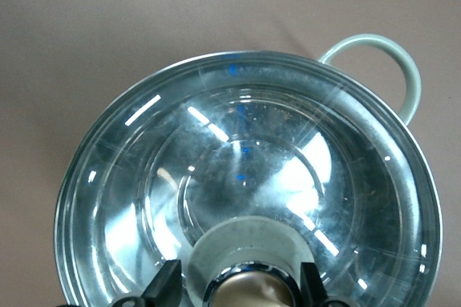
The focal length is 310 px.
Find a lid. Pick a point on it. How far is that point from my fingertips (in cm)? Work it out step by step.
Where the fingertips would meet: pixel (239, 286), depth ≈ 16.4 cm
Lid: pixel (221, 139), depth ≈ 27.8 cm
Ahead = object depth - fingertip depth = 27.8 - 16.4 = 11.4 cm
Right of the fingertips ≈ -2.3 cm
Down from the fingertips ≈ -8.9 cm
Total distance = sqrt(ahead^2 + right^2 + down^2) = sqrt(11.4^2 + (-2.3)^2 + (-8.9)^2) = 14.6 cm
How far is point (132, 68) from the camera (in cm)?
29.8
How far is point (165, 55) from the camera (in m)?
0.298
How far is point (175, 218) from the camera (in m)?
0.297
